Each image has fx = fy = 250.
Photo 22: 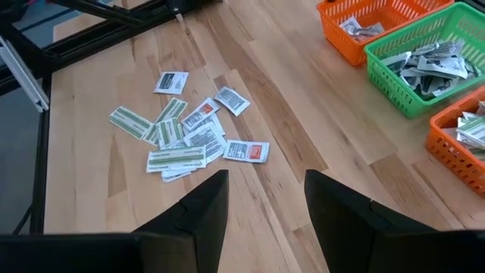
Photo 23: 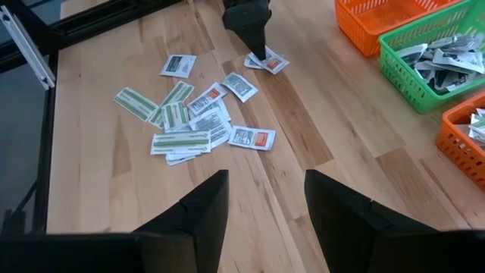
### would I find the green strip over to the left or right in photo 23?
left

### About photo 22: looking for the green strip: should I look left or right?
left

